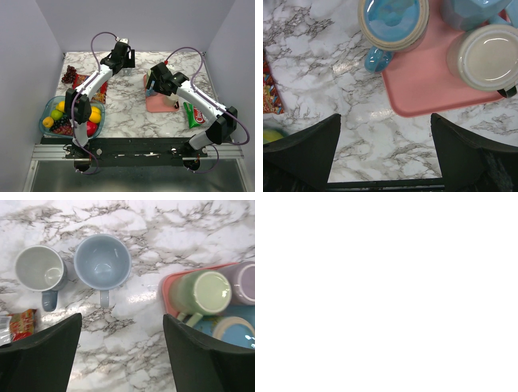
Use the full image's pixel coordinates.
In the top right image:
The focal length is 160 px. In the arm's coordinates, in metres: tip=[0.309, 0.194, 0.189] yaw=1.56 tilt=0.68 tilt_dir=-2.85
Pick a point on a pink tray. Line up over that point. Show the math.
Pink tray: pixel (422, 89)
Spot straight below the gripper: (408, 88)
Offset right in the image ≈ 0.027 m
Offset up in the image ≈ -0.004 m
Image right, in the arm's axes = (cos(yaw), sin(yaw)) = (cos(1.56), sin(1.56)) = (0.011, 1.000)
Image up, in the arm's axes = (-sin(yaw), cos(yaw)) = (-1.000, 0.011)
Move = offset right × image right + offset up × image up = 0.027 × (0.011, 1.000) + (-0.004) × (-1.000, 0.011) = (0.004, 0.027) m
New position = tip + move = (0.309, 0.194) + (0.004, 0.027) = (0.313, 0.221) m
Distance to move = √(0.004² + 0.027²) = 0.027 m
Lined up before the move (within 0.02 m)? 0.027 ≥ 0.02, so no
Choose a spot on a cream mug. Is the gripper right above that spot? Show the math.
Cream mug: pixel (488, 58)
Spot straight below the gripper: (408, 88)
Offset right in the image ≈ 0.110 m
Offset up in the image ≈ 0.055 m
Image right, in the arm's axes = (cos(yaw), sin(yaw)) = (cos(1.56), sin(1.56)) = (0.011, 1.000)
Image up, in the arm's axes = (-sin(yaw), cos(yaw)) = (-1.000, 0.011)
Move = offset right × image right + offset up × image up = 0.110 × (0.011, 1.000) + 0.055 × (-1.000, 0.011) = (-0.054, 0.111) m
New position = tip + move = (0.309, 0.194) + (-0.054, 0.111) = (0.255, 0.305) m
Distance to move = √((-0.054)² + 0.111²) = 0.123 m
Lined up (within 0.02 m)? 0.123 ≥ 0.02, so no
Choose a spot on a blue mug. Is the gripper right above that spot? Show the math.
Blue mug: pixel (392, 18)
Spot straight below the gripper: (408, 88)
Offset right in the image ≈ -0.003 m
Offset up in the image ≈ 0.099 m
Image right, in the arm's axes = (cos(yaw), sin(yaw)) = (cos(1.56), sin(1.56)) = (0.011, 1.000)
Image up, in the arm's axes = (-sin(yaw), cos(yaw)) = (-1.000, 0.011)
Move = offset right × image right + offset up × image up = -0.003 × (0.011, 1.000) + 0.099 × (-1.000, 0.011) = (-0.099, -0.002) m
New position = tip + move = (0.309, 0.194) + (-0.099, -0.002) = (0.210, 0.192) m
Distance to move = √((-0.099)² + (-0.002)²) = 0.099 m
Lined up (within 0.02 m)? 0.099 ≥ 0.02, so no
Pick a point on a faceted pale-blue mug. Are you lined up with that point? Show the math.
Faceted pale-blue mug: pixel (470, 12)
Spot straight below the gripper: (408, 88)
Offset right in the image ≈ 0.082 m
Offset up in the image ≈ 0.106 m
Image right, in the arm's axes = (cos(yaw), sin(yaw)) = (cos(1.56), sin(1.56)) = (0.011, 1.000)
Image up, in the arm's axes = (-sin(yaw), cos(yaw)) = (-1.000, 0.011)
Move = offset right × image right + offset up × image up = 0.082 × (0.011, 1.000) + 0.106 × (-1.000, 0.011) = (-0.105, 0.083) m
New position = tip + move = (0.309, 0.194) + (-0.105, 0.083) = (0.204, 0.277) m
Distance to move = √((-0.105)² + 0.083²) = 0.134 m
Lined up (within 0.02 m)? 0.134 ≥ 0.02, so no
